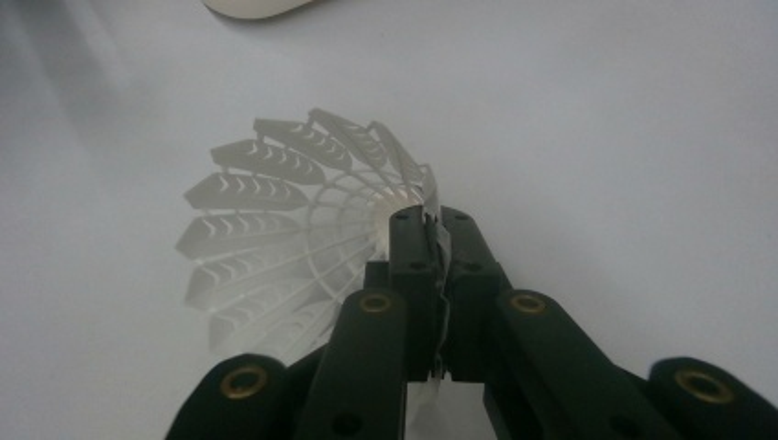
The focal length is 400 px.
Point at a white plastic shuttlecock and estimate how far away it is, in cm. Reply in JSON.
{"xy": [307, 191], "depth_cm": 14.9}
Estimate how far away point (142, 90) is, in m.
0.176
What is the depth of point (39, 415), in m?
0.122
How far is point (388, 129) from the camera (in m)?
0.166
